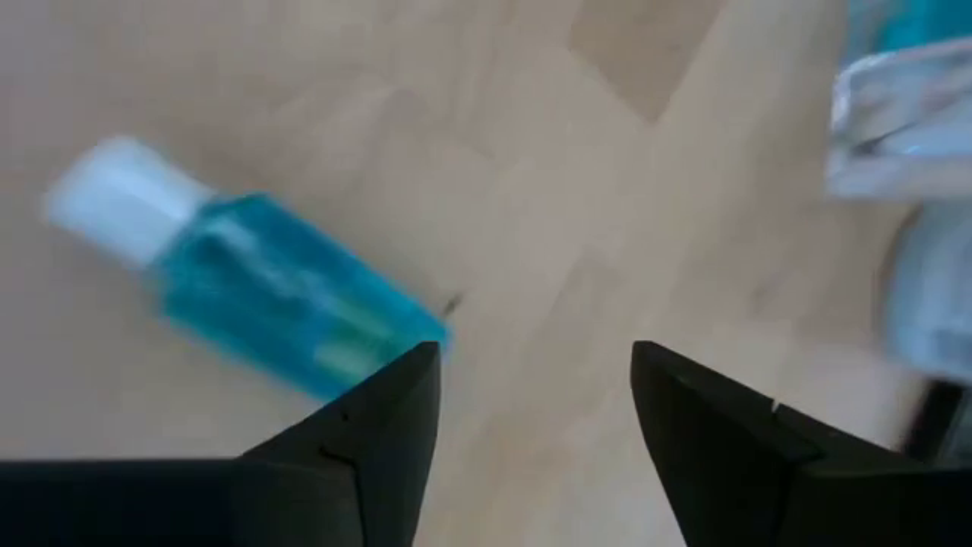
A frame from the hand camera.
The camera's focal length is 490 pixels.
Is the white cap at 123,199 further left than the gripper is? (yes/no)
Yes
